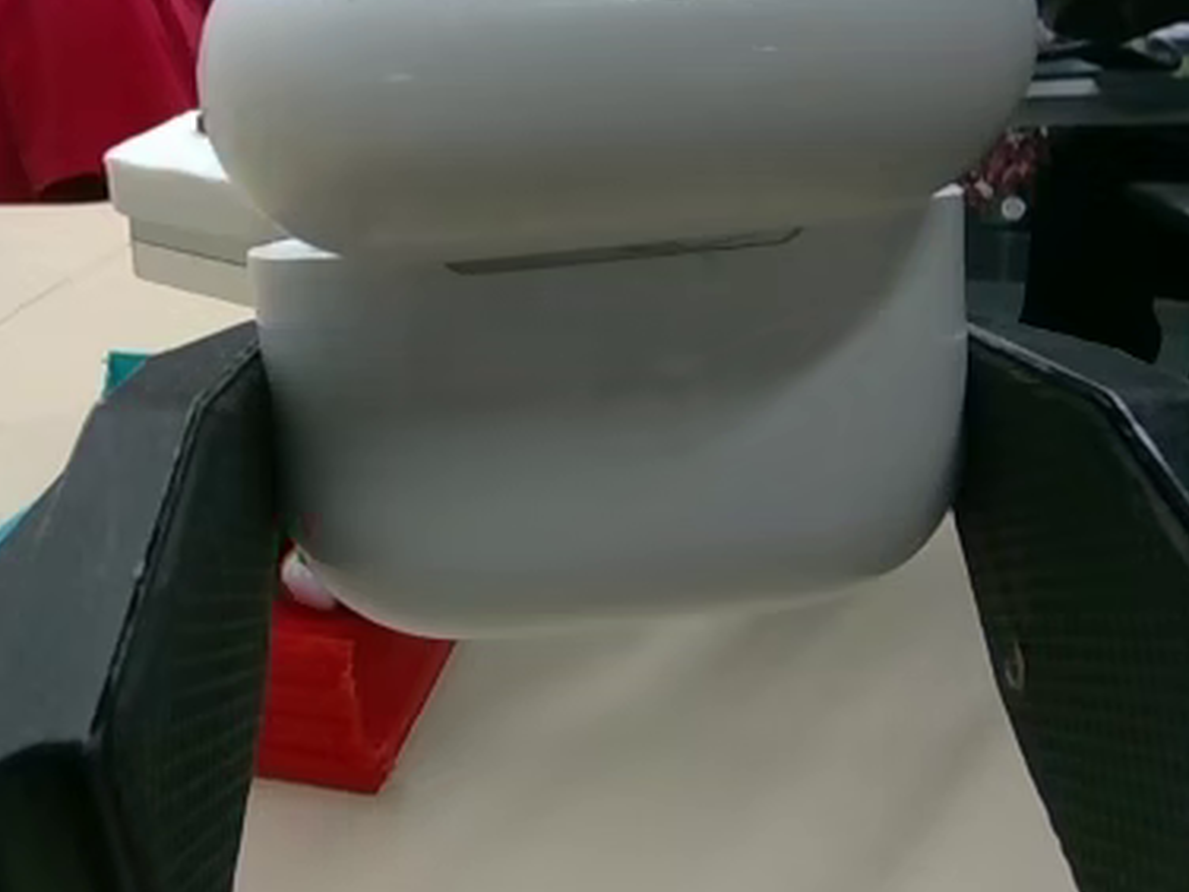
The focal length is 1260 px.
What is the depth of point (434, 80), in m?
0.074
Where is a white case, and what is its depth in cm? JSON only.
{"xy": [605, 232], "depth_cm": 8.0}
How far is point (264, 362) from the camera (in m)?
0.093
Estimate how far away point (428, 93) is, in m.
0.074
